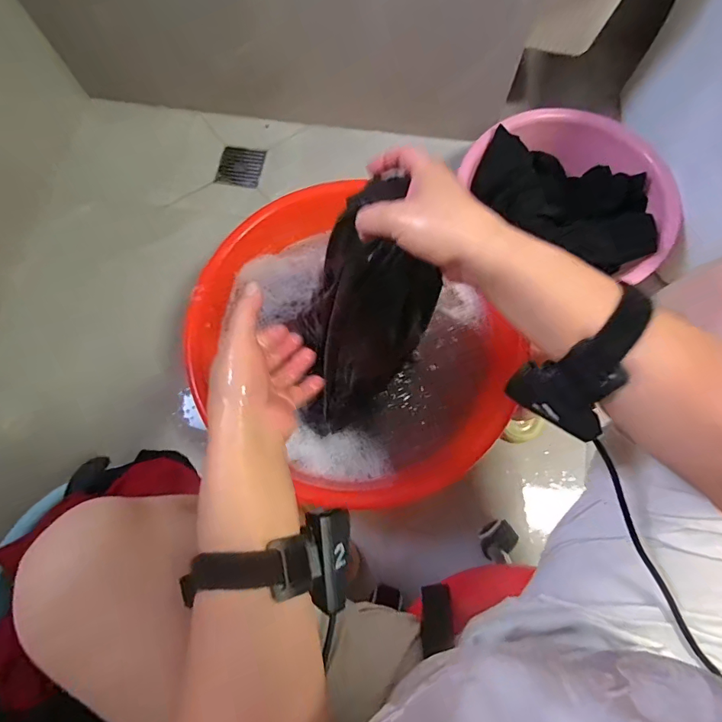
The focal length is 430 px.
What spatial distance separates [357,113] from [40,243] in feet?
2.213

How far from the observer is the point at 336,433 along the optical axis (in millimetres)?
671

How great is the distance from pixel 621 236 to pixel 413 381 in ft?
1.334

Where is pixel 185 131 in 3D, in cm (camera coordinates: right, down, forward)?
(-38.0, -49.5, 92.6)

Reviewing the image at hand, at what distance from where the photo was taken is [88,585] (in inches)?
11.55

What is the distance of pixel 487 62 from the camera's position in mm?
776

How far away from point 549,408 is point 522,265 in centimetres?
11.3

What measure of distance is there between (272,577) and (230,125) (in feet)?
3.194

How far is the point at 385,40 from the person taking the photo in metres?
0.805

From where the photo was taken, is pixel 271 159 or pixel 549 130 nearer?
pixel 549 130

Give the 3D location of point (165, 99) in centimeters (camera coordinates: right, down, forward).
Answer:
(-41.7, -55.8, 91.6)

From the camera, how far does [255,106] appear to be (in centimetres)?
93.8

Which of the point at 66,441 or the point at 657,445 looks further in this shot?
the point at 66,441

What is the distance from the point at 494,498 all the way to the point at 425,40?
81.3cm

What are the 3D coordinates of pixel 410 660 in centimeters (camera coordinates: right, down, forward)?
(4.2, 25.3, 36.3)

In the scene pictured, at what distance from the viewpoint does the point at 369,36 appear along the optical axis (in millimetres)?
804

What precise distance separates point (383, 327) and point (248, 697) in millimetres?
502

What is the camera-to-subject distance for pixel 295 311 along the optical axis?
71.5cm

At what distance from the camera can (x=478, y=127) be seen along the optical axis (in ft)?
2.861

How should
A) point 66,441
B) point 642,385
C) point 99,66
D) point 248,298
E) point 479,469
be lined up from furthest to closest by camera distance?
point 99,66, point 66,441, point 479,469, point 248,298, point 642,385

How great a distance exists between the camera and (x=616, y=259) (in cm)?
70.1

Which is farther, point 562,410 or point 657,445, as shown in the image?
point 562,410

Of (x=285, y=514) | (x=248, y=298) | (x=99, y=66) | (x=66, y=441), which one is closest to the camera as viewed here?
(x=285, y=514)
